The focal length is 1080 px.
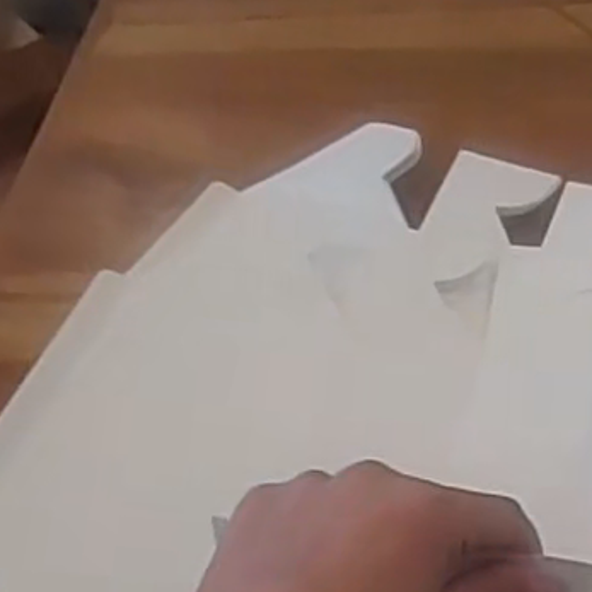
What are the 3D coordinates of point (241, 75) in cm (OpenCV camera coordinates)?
(-3.6, -14.9, 74.2)

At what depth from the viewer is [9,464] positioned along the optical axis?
1.621ft

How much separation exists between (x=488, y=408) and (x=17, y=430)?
0.215 meters

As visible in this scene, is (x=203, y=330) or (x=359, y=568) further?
(x=203, y=330)

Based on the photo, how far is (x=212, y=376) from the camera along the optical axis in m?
0.529

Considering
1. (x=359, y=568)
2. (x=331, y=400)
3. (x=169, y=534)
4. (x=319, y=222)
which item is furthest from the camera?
(x=319, y=222)

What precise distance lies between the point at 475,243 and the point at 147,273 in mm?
173

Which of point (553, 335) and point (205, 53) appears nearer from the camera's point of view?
point (553, 335)

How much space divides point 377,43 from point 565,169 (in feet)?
0.617

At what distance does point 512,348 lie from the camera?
532mm

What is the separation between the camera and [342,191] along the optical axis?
2.015ft

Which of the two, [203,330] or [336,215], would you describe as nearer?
[203,330]

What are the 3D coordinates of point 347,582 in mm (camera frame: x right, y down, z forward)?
(16, 87, 333)

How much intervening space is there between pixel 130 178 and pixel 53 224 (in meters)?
0.057

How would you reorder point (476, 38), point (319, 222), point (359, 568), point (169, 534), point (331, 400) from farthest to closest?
point (476, 38)
point (319, 222)
point (331, 400)
point (169, 534)
point (359, 568)

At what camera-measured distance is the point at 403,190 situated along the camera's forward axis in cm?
61.3

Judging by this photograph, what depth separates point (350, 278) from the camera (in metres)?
0.570

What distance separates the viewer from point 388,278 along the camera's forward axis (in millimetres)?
568

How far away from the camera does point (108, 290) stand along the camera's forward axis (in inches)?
22.46

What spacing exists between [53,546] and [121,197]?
0.301m

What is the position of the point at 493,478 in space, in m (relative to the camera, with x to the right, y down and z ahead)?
(0.090, 0.083, 0.488)

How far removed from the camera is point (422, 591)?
340mm

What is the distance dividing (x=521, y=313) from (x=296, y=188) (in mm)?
156
